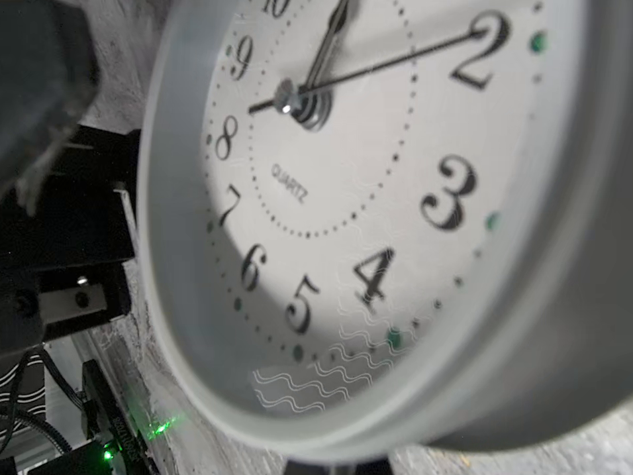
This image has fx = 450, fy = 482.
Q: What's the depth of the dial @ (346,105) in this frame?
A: Depth: 3.5 inches.
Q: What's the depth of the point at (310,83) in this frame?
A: Depth: 3.8 inches.
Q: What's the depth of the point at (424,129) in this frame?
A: Depth: 2.8 inches.
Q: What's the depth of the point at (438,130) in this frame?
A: Depth: 2.7 inches.
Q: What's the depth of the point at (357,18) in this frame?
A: Depth: 3.4 inches.
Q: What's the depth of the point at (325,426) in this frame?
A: Depth: 2.5 inches.
